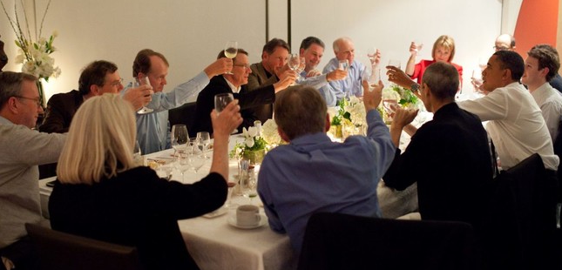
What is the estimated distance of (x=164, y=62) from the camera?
388 centimetres

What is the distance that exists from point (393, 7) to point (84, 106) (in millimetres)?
6836

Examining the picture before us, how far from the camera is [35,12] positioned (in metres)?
5.41

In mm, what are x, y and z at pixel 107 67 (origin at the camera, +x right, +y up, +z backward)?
(-1030, 401, -3470)

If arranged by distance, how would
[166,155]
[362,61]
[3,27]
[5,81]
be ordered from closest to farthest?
[5,81] → [166,155] → [3,27] → [362,61]

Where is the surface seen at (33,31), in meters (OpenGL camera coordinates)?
(-2.33, 0.97, -5.49)

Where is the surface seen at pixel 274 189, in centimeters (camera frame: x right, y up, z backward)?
(-2, -19, -204)

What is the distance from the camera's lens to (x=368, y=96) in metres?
2.58

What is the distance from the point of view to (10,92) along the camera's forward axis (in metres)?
2.49

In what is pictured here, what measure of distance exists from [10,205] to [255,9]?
14.8 ft

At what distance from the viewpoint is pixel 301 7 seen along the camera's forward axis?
7000 mm

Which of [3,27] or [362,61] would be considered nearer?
[3,27]

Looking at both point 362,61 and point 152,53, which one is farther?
point 362,61

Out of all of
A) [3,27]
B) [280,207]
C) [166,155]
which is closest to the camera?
[280,207]

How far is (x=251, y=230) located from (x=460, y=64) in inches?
293

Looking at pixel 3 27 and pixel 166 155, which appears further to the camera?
pixel 3 27

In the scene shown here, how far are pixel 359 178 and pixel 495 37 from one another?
25.7 feet

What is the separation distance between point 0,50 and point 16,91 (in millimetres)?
2582

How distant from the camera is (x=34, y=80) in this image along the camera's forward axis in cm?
260

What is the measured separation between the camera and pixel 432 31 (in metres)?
8.55

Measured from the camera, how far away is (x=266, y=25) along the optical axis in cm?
668

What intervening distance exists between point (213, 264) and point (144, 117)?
191 cm

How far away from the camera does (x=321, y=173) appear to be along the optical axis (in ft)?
6.60
